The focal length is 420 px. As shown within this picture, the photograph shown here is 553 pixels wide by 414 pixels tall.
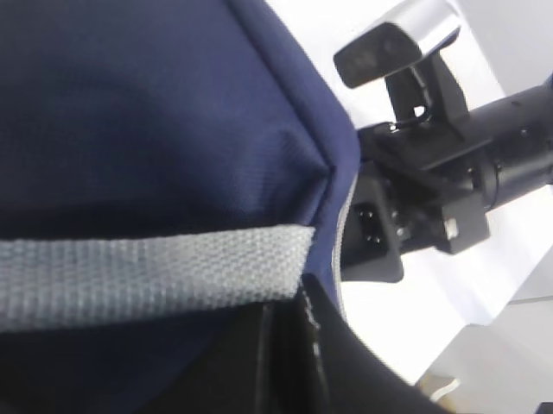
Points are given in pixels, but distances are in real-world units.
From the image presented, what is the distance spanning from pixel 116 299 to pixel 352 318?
0.35 meters

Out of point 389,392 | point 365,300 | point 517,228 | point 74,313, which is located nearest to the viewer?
point 389,392

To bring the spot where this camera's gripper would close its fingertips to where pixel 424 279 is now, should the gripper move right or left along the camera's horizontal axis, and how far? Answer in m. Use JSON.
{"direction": "right", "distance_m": 0.171}

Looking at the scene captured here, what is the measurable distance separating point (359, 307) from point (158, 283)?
1.166 feet

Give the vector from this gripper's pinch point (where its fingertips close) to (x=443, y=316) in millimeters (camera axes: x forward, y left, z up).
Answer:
(380, -193, -112)

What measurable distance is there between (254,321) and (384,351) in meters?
0.38

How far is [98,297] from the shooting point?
93 millimetres

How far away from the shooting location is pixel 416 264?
1.644 feet

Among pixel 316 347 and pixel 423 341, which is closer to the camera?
pixel 316 347

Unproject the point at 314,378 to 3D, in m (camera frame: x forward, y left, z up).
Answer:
(0.070, -0.006, -0.030)

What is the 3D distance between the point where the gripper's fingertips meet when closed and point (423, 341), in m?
0.40

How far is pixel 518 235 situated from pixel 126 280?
0.73m

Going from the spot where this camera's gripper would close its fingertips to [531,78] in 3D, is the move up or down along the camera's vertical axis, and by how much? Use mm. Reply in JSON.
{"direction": "up", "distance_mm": 265}

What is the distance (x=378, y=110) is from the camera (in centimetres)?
57.3

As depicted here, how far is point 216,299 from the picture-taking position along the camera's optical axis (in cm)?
9.6

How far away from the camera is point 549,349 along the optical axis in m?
0.98

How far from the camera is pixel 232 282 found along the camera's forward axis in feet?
0.32

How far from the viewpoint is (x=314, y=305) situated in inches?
3.75

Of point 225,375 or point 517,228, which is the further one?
point 517,228

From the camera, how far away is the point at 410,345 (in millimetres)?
449

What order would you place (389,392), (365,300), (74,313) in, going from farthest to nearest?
(365,300) > (74,313) > (389,392)

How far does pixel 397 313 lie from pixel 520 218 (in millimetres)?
393

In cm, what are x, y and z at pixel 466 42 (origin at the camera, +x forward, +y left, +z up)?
(85.3, -37.7, 30.0)

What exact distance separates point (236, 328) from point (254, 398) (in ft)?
0.08

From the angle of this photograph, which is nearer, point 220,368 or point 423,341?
point 220,368

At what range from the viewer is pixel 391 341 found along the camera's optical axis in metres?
0.43

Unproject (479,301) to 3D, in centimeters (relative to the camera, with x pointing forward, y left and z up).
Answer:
(55.9, -26.5, -14.2)
